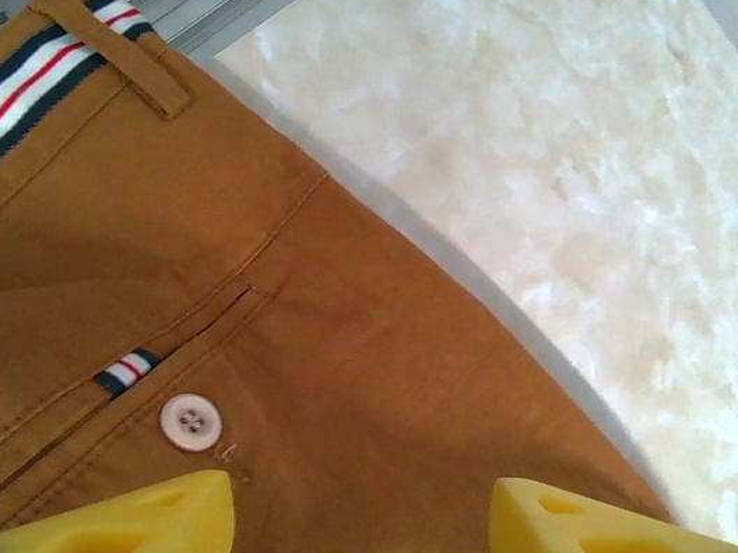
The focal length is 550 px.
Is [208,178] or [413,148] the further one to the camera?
[413,148]

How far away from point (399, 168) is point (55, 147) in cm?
13.6

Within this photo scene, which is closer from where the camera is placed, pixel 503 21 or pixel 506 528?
pixel 506 528

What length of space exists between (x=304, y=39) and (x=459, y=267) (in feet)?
0.40

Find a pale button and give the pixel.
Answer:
(189, 421)

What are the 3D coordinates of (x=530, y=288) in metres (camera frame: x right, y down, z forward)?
(0.076, 0.006, 0.261)

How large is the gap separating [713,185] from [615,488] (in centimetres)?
19.4

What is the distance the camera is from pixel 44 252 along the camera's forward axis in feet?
0.54

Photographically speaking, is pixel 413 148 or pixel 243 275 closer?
pixel 243 275

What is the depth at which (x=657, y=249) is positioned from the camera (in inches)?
11.46

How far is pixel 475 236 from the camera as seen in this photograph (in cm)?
25.5

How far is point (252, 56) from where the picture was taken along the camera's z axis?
0.765ft

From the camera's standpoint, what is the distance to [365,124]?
246 mm

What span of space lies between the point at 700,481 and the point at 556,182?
170 mm

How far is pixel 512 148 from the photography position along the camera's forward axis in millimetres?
270

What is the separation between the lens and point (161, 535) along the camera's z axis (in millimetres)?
67

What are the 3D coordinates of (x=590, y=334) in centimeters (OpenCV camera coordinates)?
(10.8, 2.8, 26.8)

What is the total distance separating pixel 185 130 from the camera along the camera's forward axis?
187 millimetres
